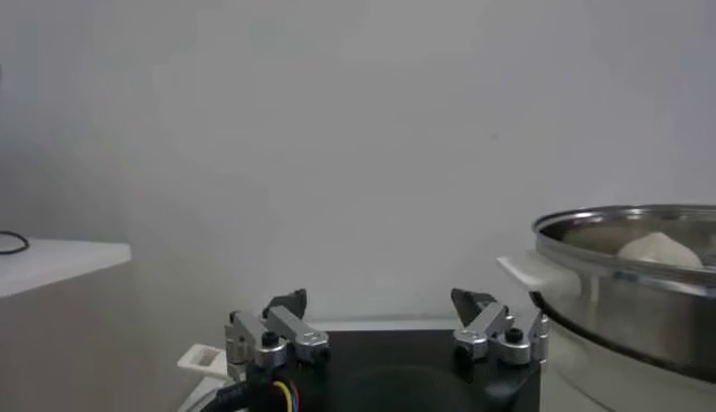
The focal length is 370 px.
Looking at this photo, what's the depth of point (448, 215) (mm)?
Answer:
It's about 659 millimetres away.
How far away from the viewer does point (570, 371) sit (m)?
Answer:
It's roughly 0.311 metres from the lens.
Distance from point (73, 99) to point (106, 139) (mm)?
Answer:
92 millimetres or so.
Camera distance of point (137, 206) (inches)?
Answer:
Around 27.3 inches.
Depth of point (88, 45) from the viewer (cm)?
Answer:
64.9 centimetres from the camera.
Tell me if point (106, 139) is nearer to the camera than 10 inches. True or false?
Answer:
false
